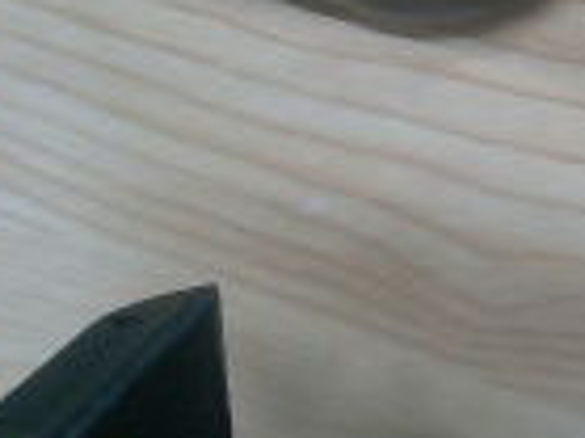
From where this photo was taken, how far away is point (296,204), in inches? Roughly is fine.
5

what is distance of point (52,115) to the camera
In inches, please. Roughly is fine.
6

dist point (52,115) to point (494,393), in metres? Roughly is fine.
0.09

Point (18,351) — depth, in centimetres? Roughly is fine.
13

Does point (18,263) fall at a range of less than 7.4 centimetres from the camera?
no

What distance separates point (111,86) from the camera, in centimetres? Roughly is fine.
16

